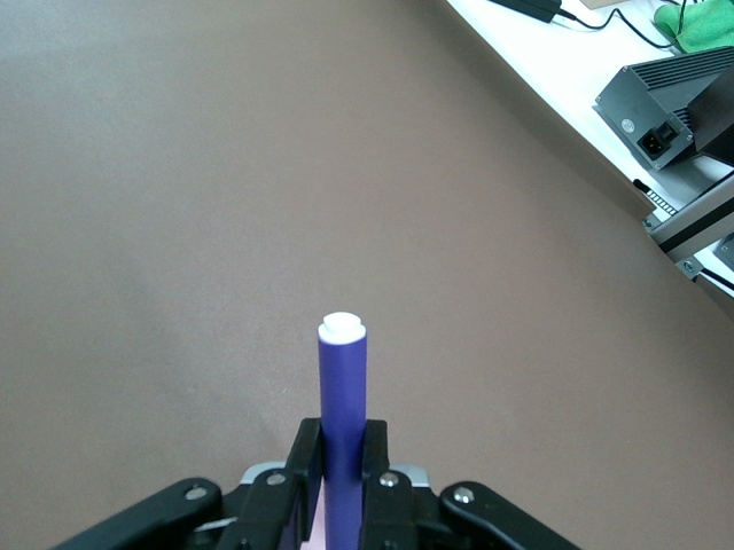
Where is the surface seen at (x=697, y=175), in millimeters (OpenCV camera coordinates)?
(399, -127, 536)

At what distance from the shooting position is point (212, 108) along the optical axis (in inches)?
15.04

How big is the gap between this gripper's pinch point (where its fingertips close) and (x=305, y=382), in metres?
0.134

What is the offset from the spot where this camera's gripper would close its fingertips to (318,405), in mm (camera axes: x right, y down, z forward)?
(-24, 19, 125)

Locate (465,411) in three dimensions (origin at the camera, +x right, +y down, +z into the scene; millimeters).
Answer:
(66, 93, 311)

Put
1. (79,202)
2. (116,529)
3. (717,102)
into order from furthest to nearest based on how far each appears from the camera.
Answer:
(717,102)
(79,202)
(116,529)

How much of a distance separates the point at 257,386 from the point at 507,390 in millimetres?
179

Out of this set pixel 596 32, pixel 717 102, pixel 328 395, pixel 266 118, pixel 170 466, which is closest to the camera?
pixel 328 395

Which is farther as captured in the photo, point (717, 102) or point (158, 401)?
point (717, 102)

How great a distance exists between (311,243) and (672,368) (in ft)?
1.049

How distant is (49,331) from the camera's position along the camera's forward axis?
27.0 centimetres

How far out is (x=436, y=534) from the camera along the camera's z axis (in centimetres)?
10.7

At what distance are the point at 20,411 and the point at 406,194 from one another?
30.8 cm

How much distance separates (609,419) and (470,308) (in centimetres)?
13.4

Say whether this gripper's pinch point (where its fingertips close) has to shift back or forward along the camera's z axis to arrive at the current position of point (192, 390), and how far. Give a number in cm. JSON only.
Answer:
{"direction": "forward", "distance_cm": 11.0}

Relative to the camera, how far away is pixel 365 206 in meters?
0.373

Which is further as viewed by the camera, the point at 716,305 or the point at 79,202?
the point at 716,305

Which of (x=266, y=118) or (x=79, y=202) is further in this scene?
(x=266, y=118)

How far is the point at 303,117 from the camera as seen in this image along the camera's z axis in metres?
0.403

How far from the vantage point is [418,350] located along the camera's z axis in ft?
1.064

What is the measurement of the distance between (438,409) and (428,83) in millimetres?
340

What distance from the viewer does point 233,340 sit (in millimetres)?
295

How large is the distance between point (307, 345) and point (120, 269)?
0.136 m

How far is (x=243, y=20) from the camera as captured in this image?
0.445 metres

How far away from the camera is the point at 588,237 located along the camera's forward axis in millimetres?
419

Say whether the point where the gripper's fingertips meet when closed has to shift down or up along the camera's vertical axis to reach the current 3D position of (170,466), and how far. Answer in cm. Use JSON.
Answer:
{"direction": "down", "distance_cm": 4.5}

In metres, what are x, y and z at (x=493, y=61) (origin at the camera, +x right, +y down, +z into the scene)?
(0.144, -0.256, 0.516)
